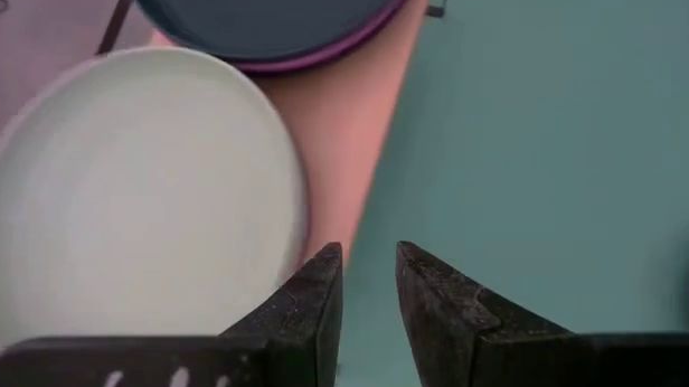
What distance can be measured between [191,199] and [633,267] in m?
0.37

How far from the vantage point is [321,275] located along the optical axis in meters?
0.08

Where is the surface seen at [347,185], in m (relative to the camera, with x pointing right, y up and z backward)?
(0.002, 0.005, -0.233)

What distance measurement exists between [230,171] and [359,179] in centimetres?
8.0

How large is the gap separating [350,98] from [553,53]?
252 mm

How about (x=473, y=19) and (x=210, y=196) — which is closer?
(x=210, y=196)

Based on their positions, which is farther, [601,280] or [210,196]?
[601,280]

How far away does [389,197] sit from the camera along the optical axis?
370mm

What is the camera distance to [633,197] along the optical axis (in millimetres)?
331

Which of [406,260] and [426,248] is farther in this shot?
[426,248]

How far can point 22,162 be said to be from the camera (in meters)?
0.22

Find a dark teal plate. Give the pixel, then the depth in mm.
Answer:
(262, 17), 234 mm

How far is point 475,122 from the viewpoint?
1.201ft

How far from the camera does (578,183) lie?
1.118ft

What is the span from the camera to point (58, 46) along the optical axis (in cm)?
156.7

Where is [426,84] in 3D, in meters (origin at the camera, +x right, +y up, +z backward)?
(0.086, 0.115, -0.381)

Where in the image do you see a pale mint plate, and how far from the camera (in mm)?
[139, 203], 230 mm

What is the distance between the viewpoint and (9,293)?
0.678ft

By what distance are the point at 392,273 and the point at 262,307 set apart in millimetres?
305
